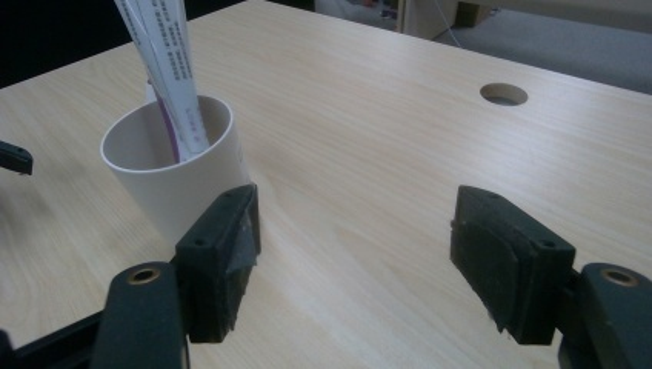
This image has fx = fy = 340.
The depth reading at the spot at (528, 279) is 6.9 centimeters.
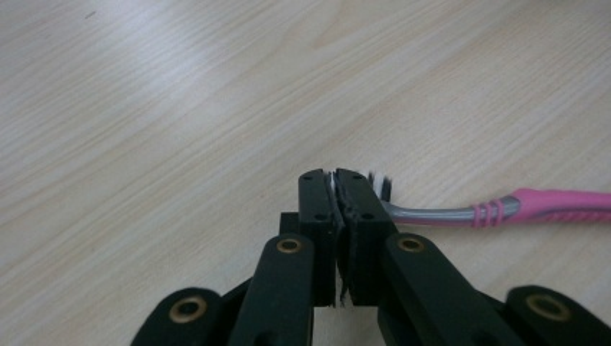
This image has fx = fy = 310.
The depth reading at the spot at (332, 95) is 14.9 centimeters.
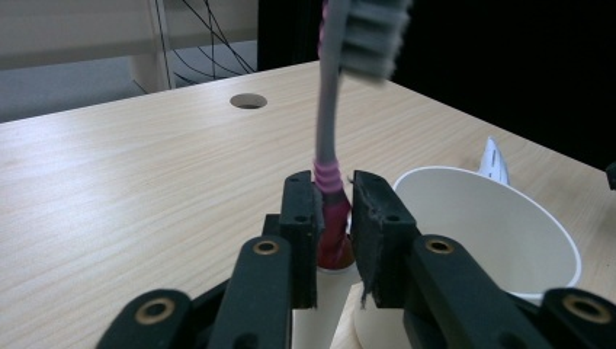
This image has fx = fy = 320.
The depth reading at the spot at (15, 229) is 22.1 centimeters.
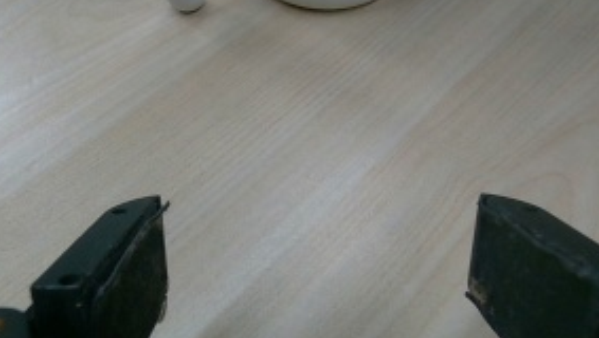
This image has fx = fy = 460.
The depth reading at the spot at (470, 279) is 9.9 centimeters.
